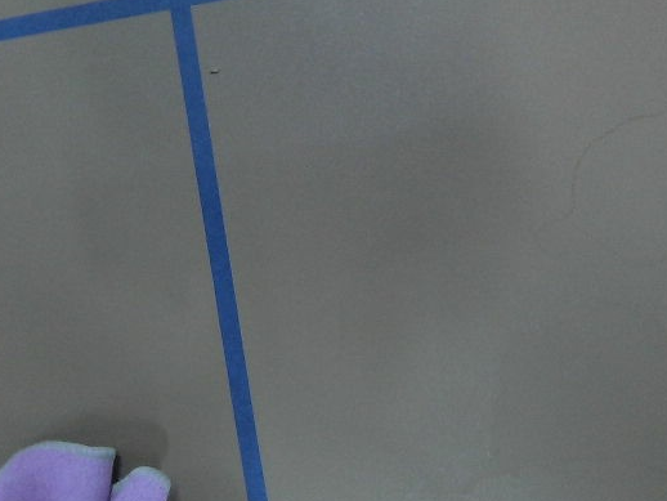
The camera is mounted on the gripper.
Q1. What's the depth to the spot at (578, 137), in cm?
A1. 28.5 cm.

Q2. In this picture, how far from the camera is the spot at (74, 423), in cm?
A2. 29.9 cm.

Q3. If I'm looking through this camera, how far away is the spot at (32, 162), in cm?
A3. 29.2 cm.

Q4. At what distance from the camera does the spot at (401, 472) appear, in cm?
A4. 29.7 cm.

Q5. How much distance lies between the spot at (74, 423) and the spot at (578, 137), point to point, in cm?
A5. 28.6 cm.

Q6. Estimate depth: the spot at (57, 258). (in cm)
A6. 29.5 cm.

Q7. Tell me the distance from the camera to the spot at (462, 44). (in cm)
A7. 28.4 cm.

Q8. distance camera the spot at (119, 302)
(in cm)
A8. 29.5 cm.

